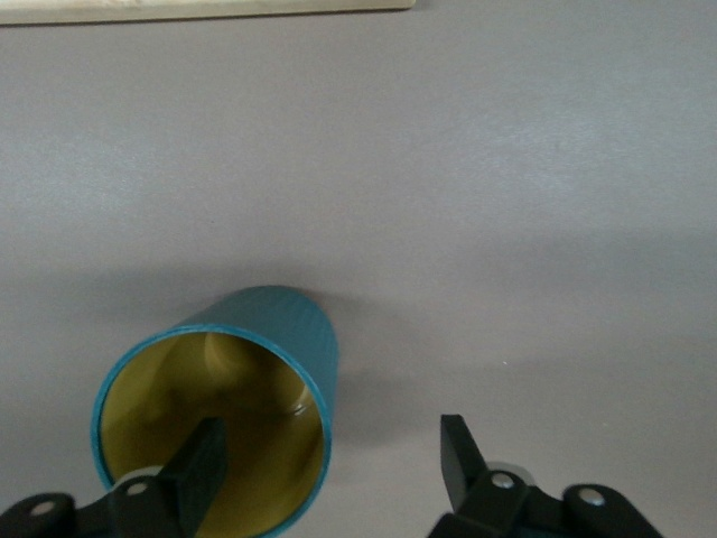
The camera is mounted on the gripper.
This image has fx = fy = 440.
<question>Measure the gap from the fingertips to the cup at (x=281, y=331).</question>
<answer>about 4.4 cm</answer>
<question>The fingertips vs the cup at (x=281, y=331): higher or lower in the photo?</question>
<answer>lower</answer>
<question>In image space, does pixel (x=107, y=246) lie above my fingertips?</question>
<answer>yes</answer>
